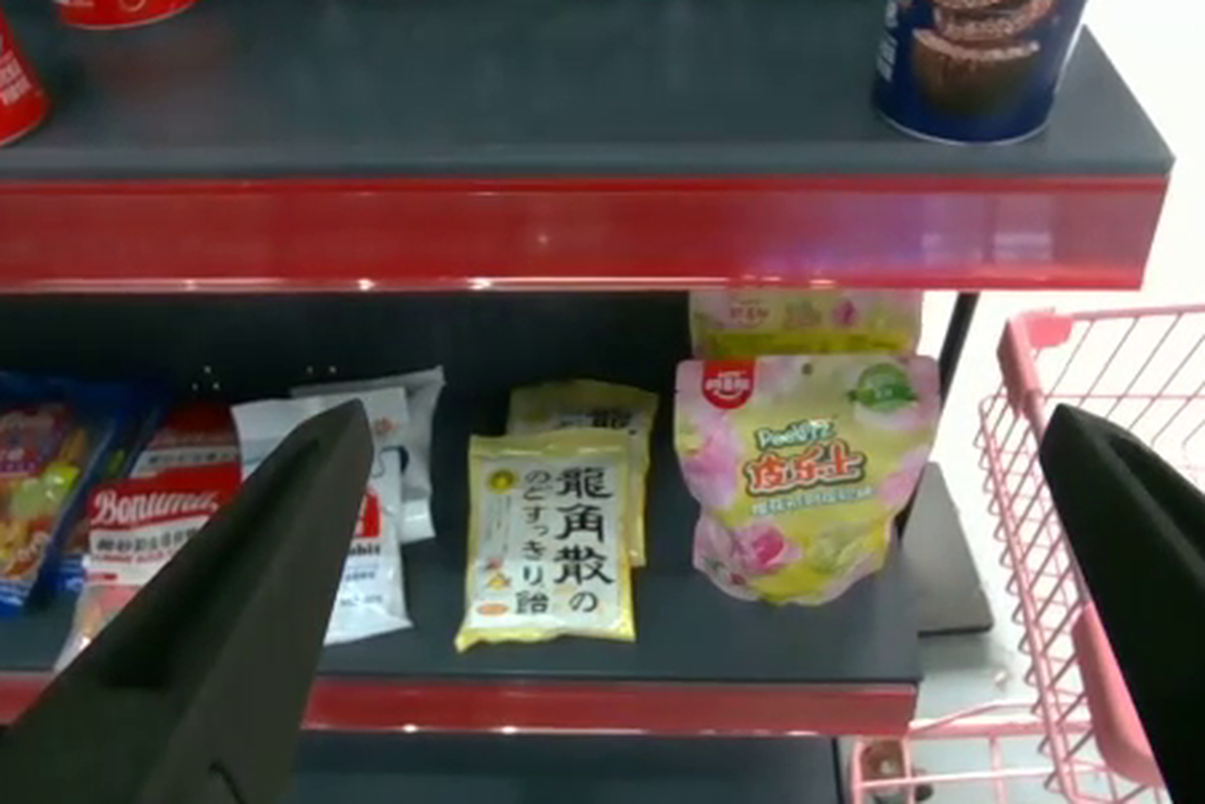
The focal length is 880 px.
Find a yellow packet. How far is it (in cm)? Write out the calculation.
Location: (546, 540)
Edges: (468, 541), (623, 536)
Size in pixels = sqrt((623 - 468)^2 + (541 - 536)^2) = 155 px
Real size ≈ 12.3 cm
Distance from the camera = focal length * real size / size in pixels = 880 * 12.3 / 155 = 69.8 cm
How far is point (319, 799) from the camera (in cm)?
100.9
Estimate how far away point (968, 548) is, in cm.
133.7
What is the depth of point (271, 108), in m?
0.336
